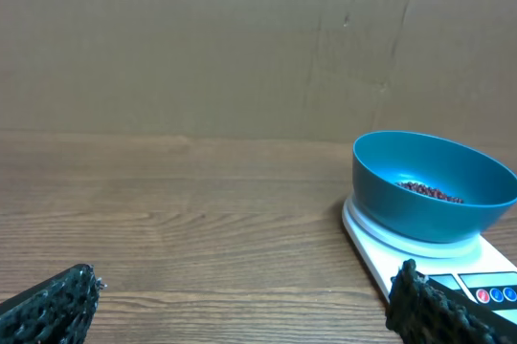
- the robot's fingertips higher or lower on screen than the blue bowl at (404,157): Lower.
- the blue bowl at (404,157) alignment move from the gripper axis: 8.2in to the right, then 3.7in down.
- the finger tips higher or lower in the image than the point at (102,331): Higher.
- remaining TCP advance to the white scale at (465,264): 6.9in.
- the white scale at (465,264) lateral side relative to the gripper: Right.
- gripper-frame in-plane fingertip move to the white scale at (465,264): 8.8in to the right, then 6.0in down.
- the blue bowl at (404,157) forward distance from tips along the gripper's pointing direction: 12.4in.
